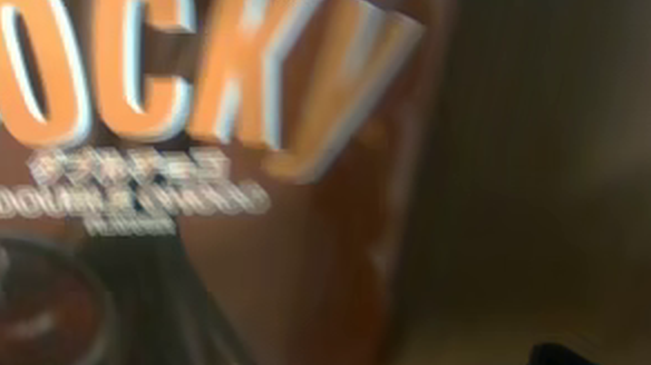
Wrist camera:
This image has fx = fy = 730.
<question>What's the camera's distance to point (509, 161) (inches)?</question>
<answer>5.5 in</answer>
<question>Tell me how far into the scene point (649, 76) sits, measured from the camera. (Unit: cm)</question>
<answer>13.8 cm</answer>
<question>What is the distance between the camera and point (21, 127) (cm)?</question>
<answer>7.6 cm</answer>
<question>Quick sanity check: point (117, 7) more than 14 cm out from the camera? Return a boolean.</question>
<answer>false</answer>
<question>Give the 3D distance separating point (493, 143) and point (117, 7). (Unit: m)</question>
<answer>0.082 m</answer>
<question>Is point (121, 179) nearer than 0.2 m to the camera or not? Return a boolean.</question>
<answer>true</answer>
